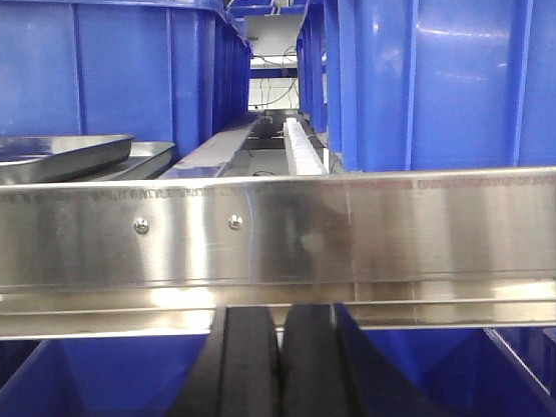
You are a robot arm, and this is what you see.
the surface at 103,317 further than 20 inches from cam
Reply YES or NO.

NO

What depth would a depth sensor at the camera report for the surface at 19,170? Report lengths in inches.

I'd say 11.5 inches.

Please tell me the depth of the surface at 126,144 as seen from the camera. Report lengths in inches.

Depth: 17.4 inches.

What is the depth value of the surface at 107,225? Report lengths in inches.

About 11.3 inches from the camera.

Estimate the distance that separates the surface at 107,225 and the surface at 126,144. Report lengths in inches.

It's about 6.8 inches.

